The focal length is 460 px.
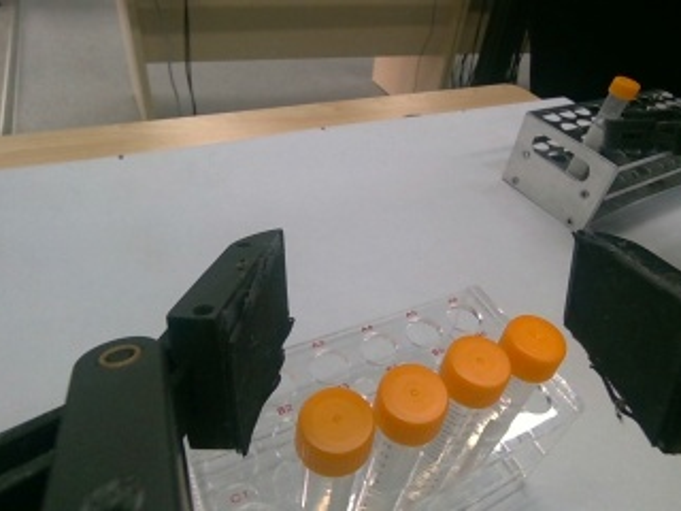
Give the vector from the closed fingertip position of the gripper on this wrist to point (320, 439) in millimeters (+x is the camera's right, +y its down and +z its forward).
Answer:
(-25, 45, 8)

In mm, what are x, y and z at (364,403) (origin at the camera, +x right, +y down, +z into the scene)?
(7, 40, 125)

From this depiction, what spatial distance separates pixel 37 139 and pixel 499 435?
50.0 cm

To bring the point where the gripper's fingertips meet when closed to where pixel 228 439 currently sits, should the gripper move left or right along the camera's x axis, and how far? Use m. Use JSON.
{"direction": "left", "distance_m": 0.038}

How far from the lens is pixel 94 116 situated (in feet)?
6.137

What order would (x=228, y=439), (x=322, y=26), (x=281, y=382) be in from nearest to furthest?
1. (x=228, y=439)
2. (x=281, y=382)
3. (x=322, y=26)

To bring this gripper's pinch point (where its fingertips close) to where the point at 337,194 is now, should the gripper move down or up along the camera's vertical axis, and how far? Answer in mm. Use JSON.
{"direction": "up", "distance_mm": 56}

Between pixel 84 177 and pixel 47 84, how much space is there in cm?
203.2

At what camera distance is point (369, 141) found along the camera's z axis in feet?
1.621

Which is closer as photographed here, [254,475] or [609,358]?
[609,358]

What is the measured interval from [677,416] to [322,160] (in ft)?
1.339

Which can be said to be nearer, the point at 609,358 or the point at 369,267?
the point at 609,358

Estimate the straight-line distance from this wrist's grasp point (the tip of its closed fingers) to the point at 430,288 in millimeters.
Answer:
231

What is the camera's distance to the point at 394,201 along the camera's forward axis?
16.34 inches

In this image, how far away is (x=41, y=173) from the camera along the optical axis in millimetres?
397

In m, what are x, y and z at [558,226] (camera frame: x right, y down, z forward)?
(0.201, -0.027, 0.409)

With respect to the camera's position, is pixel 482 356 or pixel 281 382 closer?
pixel 482 356

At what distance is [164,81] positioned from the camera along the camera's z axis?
1.649 m

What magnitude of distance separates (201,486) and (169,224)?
24.6 centimetres

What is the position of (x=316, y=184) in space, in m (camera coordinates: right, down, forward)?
(-0.021, -0.065, 0.425)

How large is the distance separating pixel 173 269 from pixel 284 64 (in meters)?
2.405

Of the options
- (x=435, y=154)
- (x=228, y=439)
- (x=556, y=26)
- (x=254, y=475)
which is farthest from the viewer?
(x=556, y=26)

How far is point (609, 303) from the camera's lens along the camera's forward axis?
0.288 feet

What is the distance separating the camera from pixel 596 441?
0.253m

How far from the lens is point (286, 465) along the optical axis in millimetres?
165

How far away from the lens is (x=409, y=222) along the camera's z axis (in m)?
0.394

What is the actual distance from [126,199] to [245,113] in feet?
0.727
